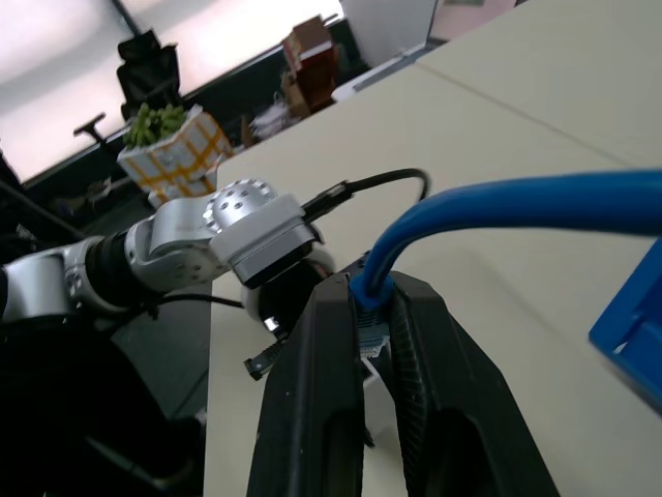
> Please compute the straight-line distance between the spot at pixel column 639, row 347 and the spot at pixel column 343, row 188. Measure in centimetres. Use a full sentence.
Measured in 3D, the distance from the spot at pixel column 639, row 347 to the spot at pixel column 343, row 188 is 18.3 cm.
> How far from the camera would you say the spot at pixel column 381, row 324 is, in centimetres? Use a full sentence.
The picture puts the spot at pixel column 381, row 324 at a depth of 9.2 cm.
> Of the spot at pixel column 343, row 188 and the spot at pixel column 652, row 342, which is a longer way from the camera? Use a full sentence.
From the camera's viewpoint, the farther of the spot at pixel column 343, row 188 and the spot at pixel column 652, row 342 is the spot at pixel column 343, row 188.
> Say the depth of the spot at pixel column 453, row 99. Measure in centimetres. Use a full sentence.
From the lens, the spot at pixel column 453, row 99 is about 53.0 cm away.
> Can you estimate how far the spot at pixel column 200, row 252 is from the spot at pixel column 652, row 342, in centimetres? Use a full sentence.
As the crow flies, the spot at pixel column 652, row 342 to the spot at pixel column 200, row 252 is 25.5 cm.
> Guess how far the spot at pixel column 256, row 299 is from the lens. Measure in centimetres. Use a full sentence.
The scene depth at the spot at pixel column 256, row 299 is 23.9 cm.
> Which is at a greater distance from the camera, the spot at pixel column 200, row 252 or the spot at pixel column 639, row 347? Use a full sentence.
Checking the spot at pixel column 200, row 252 against the spot at pixel column 639, row 347, the farther from the camera turns out to be the spot at pixel column 200, row 252.
